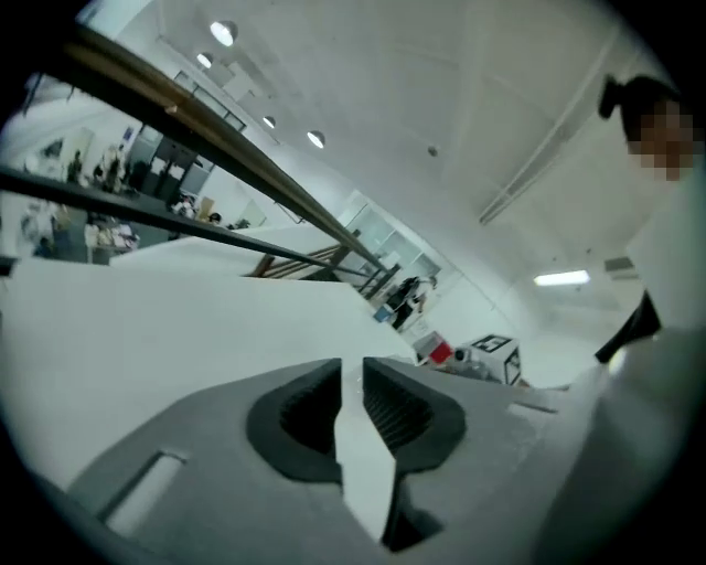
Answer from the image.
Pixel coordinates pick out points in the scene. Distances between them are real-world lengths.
Input: distance from point (309,343) to point (275,192)? Answer in a sentence.
Output: In the real scene, point (309,343) and point (275,192) are separated by 0.40 m, point to point.
Input: From where this photo was taken, how far away is point (309,343)? Answer in a sentence.
Output: The range from the camera to point (309,343) is 0.38 m.
Input: Tell me if point (428,216) is nearer to the camera than 2 m.
Output: nope
Input: What's the distance from my viewpoint to point (463,370)? Answer in a sentence.
Output: Point (463,370) appears at a camera distance of 0.20 m.
Input: Less than 4.7 m from the camera: is that where point (296,237) is?
Output: yep
Input: What's the camera's distance to point (368,216)? Answer in a sentence.
Output: The range from the camera to point (368,216) is 5.28 m.
Input: How far from the camera would you say point (275,192) is? Answer in a sentence.
Output: As far as I can tell, point (275,192) is 0.38 m from the camera.
Input: How distant is point (463,370) from point (296,237)? Answer in a sentence.
Output: The distance separating point (296,237) and point (463,370) is roughly 3.18 m.
